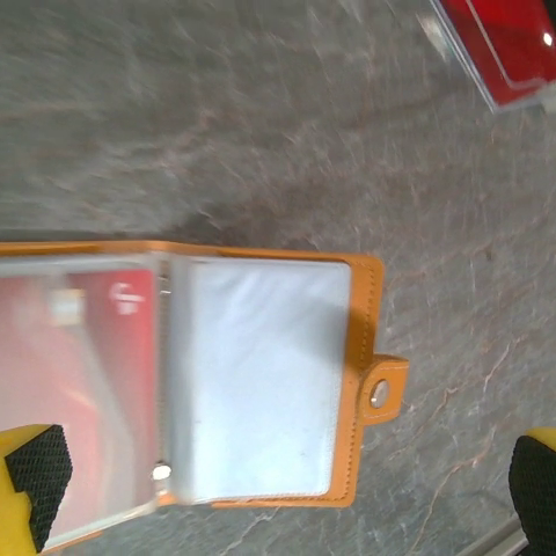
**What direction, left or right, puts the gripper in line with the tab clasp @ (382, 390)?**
right

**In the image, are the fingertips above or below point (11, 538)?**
above

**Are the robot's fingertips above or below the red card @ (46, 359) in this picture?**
below

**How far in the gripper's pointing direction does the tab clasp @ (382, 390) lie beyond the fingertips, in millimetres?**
59 mm

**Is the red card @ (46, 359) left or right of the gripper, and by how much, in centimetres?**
left: 7.3 cm

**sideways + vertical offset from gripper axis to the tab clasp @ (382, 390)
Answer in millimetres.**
right: 33 mm and down: 33 mm

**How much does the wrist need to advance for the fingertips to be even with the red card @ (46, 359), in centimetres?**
4.1 cm

